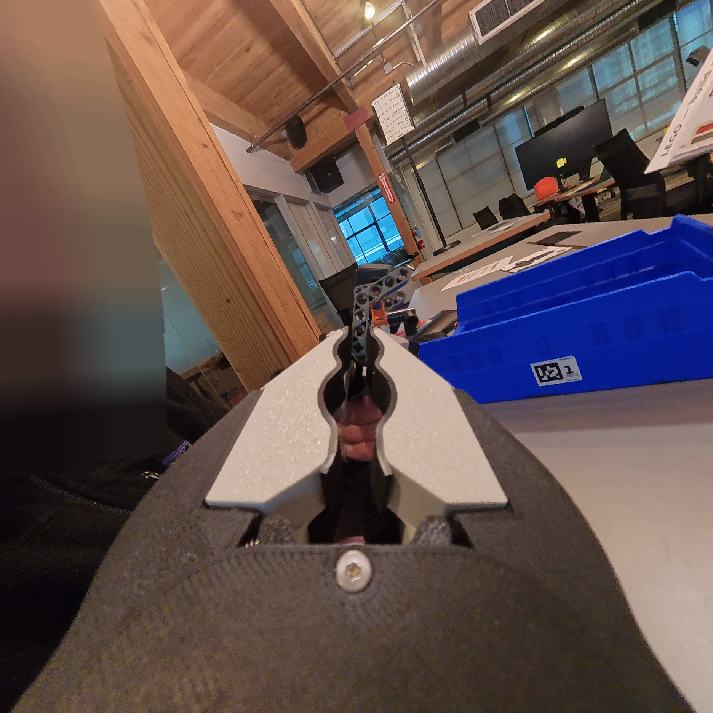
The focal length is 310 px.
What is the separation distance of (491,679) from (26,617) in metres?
0.282

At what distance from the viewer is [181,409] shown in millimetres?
385

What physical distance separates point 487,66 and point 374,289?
6.315m

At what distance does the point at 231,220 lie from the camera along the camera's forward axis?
0.639 m

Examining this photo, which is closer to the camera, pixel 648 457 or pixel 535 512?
pixel 535 512

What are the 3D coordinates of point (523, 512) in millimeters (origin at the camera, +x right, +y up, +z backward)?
(34, -32, -62)

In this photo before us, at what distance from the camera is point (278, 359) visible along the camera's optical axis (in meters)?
0.686

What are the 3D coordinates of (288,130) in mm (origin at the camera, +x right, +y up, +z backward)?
(-995, 3301, -4529)

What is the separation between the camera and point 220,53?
3.070 meters

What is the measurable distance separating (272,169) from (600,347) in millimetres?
5100

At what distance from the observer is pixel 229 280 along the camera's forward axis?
0.646 metres

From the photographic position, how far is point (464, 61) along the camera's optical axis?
3726 mm

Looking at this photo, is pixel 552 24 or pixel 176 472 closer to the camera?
pixel 176 472

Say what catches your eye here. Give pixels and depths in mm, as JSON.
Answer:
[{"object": "blue bin", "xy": [585, 310], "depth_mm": 276}]

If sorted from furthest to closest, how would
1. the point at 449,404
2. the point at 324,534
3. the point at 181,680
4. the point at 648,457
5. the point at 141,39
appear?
the point at 141,39
the point at 324,534
the point at 648,457
the point at 449,404
the point at 181,680

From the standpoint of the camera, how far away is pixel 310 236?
4.987m

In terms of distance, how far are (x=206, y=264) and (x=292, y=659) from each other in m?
0.717

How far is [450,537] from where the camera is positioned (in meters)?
0.059
